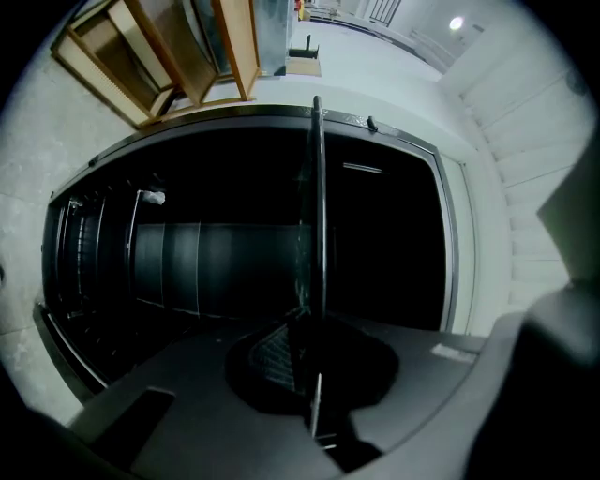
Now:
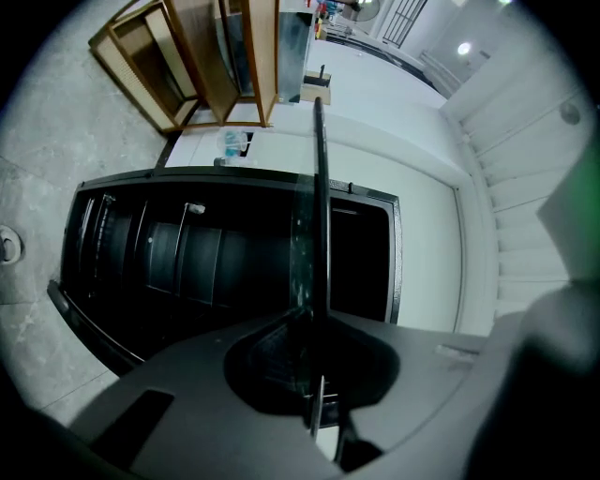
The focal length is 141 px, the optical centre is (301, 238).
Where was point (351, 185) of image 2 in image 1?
[371, 121]
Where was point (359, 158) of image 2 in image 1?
hidden
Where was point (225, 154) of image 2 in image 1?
hidden
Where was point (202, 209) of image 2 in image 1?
[161, 197]
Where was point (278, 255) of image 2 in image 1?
[273, 247]
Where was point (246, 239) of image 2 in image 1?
[231, 231]
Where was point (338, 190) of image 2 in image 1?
[356, 126]
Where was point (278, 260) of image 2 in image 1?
[274, 253]
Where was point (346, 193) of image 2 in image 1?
[367, 131]
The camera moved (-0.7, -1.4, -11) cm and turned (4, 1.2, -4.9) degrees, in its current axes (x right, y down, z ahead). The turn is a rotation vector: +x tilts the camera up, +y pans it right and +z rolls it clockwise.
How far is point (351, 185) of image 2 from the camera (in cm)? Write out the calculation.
Same point in image 1: (371, 121)
Lens distortion: too large to triangulate
Depth by eye ≈ 23.2 cm
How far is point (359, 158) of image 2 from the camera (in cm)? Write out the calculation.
Same point in image 1: hidden, so can't triangulate
Depth by eye ≈ 90.9 cm
